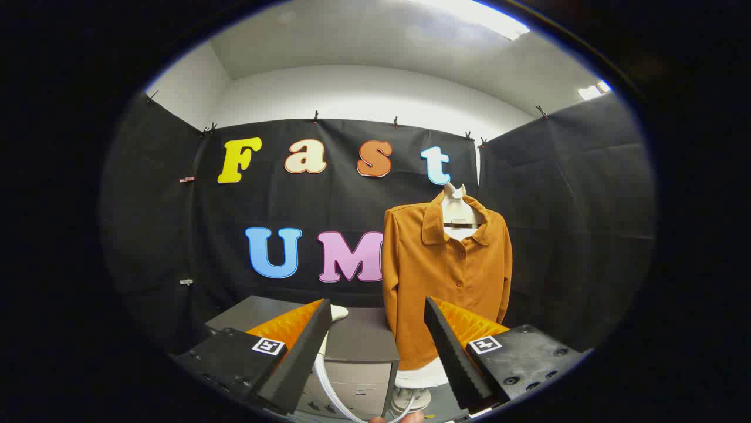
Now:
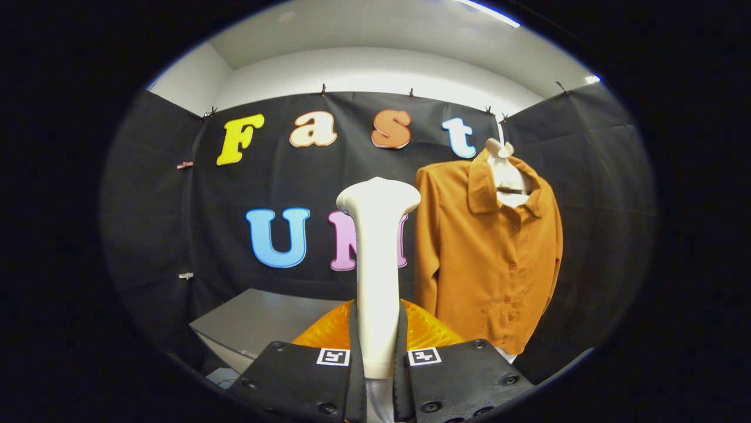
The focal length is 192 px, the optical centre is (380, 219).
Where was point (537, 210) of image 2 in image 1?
[484, 240]
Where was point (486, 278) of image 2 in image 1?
[435, 292]
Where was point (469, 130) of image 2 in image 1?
[446, 158]
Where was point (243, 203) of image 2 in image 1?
[242, 221]
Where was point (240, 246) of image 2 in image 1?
[239, 258]
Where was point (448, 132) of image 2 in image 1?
[426, 161]
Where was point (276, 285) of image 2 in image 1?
[270, 292]
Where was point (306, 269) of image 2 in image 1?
[298, 280]
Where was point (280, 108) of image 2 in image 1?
[276, 133]
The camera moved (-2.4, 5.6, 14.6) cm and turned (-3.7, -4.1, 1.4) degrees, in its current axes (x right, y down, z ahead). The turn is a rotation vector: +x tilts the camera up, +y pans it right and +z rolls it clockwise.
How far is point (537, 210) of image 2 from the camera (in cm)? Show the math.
Match in image 1: (484, 240)
Lens distortion: too large to triangulate
Estimated depth ≈ 33.6 cm
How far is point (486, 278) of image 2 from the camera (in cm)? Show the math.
Match in image 1: (435, 292)
Lens distortion: too large to triangulate
Estimated depth ≈ 33.6 cm
